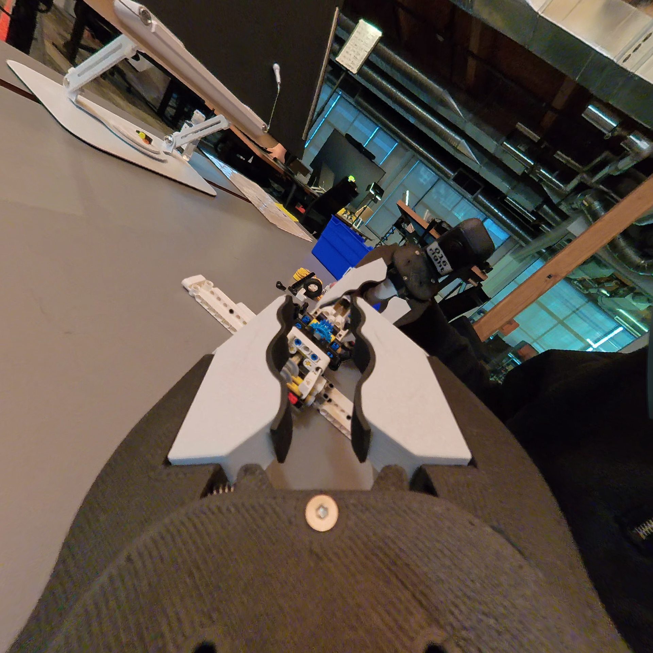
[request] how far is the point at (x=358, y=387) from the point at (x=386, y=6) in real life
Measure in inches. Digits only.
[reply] 229.3
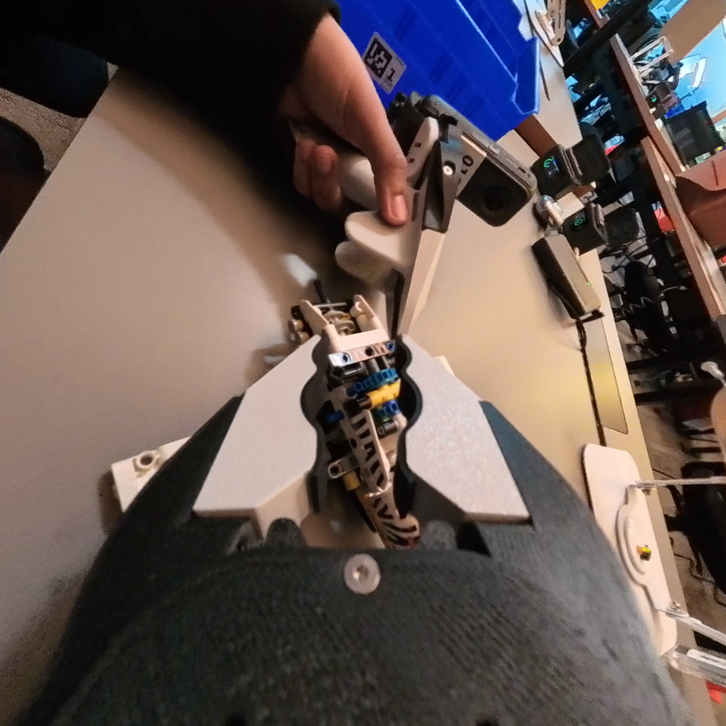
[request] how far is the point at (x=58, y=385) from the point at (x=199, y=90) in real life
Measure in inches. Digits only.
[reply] 7.8
